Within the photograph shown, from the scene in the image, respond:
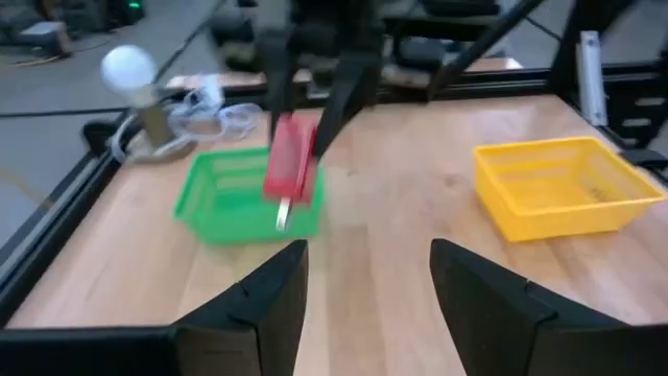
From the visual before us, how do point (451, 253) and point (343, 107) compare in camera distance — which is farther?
point (343, 107)

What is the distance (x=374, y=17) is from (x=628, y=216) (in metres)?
0.322

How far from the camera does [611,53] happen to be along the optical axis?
2.059 m

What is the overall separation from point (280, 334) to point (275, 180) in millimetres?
149

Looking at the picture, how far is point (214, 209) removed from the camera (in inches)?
16.09

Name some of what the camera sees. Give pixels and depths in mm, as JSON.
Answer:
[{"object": "tray", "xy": [224, 198], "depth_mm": 424}]

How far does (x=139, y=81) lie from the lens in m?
0.440

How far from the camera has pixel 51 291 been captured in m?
0.337

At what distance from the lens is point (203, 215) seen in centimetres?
33.2

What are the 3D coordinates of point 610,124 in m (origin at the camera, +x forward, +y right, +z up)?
(0.639, 0.522, 0.127)

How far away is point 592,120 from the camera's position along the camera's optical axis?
1.727 feet

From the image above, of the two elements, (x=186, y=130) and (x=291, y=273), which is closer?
(x=291, y=273)

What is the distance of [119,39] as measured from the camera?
11.357ft

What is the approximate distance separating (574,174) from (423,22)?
1.686 feet

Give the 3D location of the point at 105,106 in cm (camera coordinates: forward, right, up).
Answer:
(241.0, -166.3, 61.5)

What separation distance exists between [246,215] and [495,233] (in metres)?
0.267

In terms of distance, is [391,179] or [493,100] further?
[493,100]

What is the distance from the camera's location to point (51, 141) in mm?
2082
